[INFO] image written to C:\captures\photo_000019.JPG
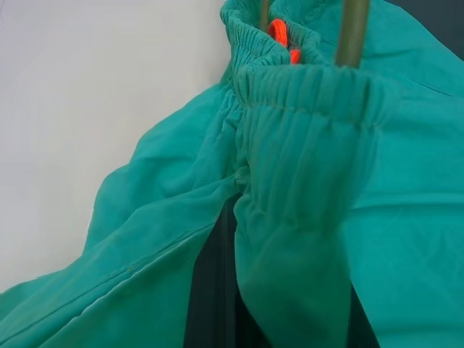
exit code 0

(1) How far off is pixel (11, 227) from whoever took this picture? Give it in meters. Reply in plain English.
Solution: 0.206 meters from the camera.
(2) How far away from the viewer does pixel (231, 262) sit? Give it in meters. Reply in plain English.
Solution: Estimated at 0.065 meters.
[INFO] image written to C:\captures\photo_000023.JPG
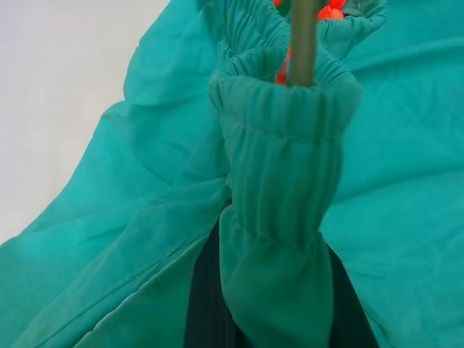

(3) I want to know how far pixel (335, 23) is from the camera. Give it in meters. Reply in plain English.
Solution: Roughly 0.103 meters from the viewpoint.
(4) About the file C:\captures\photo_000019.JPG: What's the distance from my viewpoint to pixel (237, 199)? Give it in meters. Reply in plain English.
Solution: 0.076 meters, roughly.
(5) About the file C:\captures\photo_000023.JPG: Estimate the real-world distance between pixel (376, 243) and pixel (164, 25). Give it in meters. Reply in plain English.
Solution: roughly 0.153 meters
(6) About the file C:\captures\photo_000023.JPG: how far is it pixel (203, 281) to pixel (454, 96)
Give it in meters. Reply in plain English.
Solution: Around 0.171 meters, point to point.
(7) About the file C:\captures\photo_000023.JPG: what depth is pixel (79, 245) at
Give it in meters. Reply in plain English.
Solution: Roughly 0.125 meters from the viewpoint.
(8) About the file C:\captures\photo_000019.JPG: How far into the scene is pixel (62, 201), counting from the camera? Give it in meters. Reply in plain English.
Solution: Maybe 0.209 meters.
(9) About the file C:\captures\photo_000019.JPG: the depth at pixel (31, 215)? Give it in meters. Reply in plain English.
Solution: It's about 0.208 meters away.
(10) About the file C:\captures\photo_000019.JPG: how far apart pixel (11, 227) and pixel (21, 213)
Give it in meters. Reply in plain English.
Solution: 0.011 meters or so.
